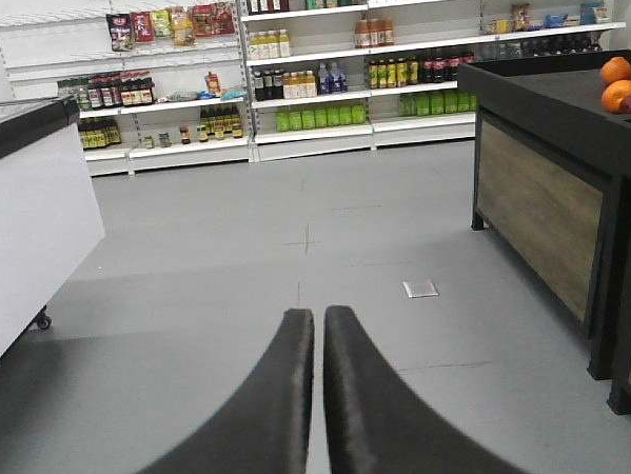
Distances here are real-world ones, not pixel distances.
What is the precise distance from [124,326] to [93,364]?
22.7cm

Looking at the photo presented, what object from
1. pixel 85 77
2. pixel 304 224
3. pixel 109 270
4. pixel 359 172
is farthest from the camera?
pixel 85 77

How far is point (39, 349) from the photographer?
6.215 feet

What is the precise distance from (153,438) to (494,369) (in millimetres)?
987

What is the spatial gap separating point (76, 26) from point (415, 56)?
2610 mm

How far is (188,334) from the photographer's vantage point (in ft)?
6.202

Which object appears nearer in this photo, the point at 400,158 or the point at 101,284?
the point at 101,284

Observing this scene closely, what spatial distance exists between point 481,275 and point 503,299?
19.2cm

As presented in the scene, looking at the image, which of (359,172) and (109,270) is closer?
(109,270)

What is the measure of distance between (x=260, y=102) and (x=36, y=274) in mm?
2749

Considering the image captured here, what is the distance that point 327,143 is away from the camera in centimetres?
396.4

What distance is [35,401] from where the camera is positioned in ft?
5.364

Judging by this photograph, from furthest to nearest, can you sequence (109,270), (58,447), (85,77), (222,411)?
1. (85,77)
2. (109,270)
3. (58,447)
4. (222,411)

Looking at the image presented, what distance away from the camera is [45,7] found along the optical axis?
153.33 inches

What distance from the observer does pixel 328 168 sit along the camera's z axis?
3658 millimetres

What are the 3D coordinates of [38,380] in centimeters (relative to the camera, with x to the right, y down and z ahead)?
(-90.0, 46.7, 172.7)

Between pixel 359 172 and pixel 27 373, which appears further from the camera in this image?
pixel 359 172

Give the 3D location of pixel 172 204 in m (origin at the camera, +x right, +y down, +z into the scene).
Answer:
(-0.891, -0.200, 3.234)

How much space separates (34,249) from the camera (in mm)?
1466

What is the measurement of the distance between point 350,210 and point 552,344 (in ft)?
4.717

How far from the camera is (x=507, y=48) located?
391.6 centimetres

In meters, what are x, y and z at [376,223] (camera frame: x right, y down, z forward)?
(0.310, -0.067, 2.665)

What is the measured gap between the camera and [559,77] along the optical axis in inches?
81.52
